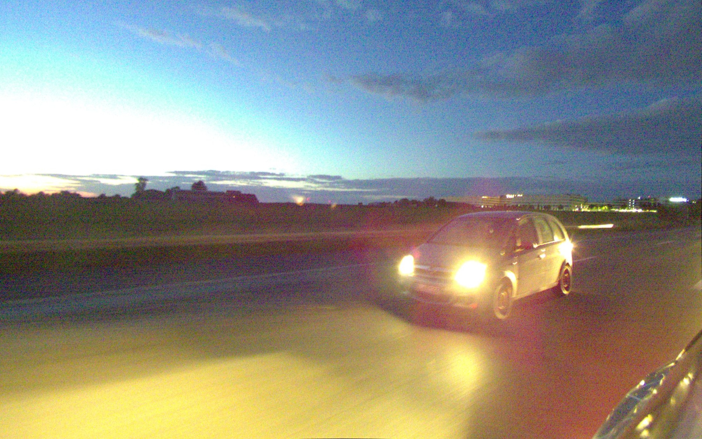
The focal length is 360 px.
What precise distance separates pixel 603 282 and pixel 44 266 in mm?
14145

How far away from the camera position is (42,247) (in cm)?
997

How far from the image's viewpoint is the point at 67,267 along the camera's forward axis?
999 centimetres

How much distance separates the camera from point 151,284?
793 cm

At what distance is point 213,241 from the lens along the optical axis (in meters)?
12.9

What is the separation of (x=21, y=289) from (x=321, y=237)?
33.9ft

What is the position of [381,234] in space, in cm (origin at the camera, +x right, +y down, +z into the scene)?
(181, 94, 1839)

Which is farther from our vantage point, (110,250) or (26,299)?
(110,250)

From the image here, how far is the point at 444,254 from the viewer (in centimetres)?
594

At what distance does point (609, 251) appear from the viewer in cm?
1636

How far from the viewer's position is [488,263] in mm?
5376

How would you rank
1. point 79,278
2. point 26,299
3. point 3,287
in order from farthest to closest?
1. point 79,278
2. point 3,287
3. point 26,299

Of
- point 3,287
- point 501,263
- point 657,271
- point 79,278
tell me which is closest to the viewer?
point 501,263

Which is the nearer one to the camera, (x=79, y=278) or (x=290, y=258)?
(x=79, y=278)

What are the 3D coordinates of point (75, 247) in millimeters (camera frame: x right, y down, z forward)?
(-7742, 881, 10375)

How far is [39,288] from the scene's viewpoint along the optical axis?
753 centimetres

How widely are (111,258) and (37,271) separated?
1708 millimetres

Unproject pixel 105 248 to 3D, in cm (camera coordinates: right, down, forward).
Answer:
(-718, 96, 1080)

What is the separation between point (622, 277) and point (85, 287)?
40.8ft

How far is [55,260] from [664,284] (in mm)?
15255

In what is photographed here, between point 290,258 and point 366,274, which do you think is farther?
point 290,258

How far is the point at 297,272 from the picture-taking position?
9.74 meters

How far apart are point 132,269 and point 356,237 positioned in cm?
966
